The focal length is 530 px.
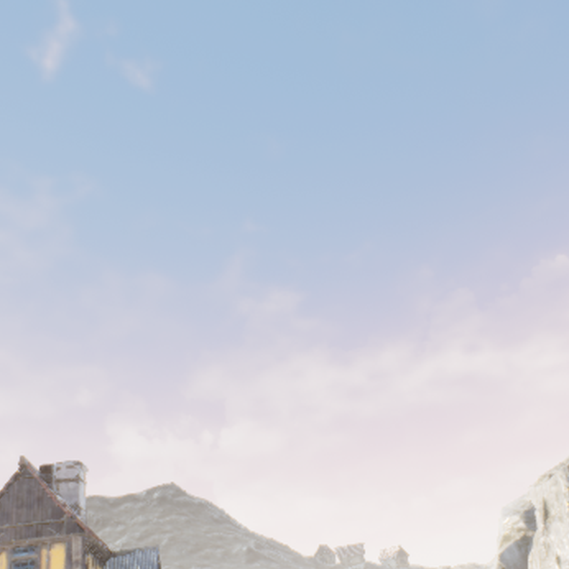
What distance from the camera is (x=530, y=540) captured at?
40.7m

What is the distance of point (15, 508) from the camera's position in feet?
59.1

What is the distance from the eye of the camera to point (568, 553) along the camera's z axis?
33.5 meters

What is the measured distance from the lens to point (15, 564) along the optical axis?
55.3ft

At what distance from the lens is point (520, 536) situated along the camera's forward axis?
41129 mm

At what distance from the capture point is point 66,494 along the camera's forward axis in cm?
2459

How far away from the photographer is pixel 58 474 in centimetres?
2511

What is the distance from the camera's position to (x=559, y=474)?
37103 millimetres

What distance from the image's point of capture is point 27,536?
17534 mm
